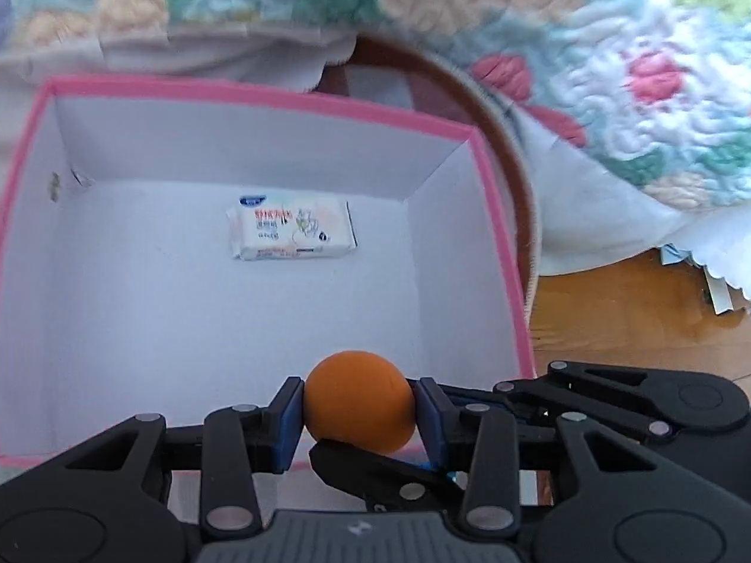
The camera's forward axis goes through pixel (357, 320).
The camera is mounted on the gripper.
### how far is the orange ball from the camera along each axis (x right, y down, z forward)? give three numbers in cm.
(0.0, 3.4, 12.9)

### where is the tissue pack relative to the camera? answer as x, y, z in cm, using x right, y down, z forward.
(-4.3, -3.8, 30.2)

